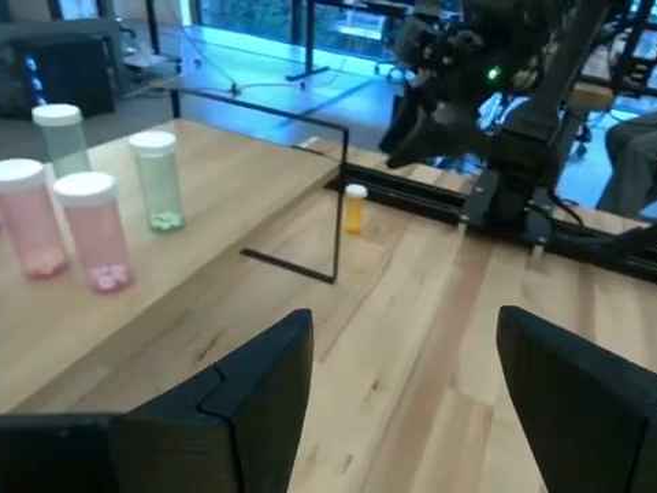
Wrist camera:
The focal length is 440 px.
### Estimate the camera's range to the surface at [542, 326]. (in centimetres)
8.8

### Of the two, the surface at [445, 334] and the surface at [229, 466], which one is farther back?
surface at [445, 334]

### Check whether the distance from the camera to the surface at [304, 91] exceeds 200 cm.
Yes.

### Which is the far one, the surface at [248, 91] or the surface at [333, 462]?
surface at [248, 91]

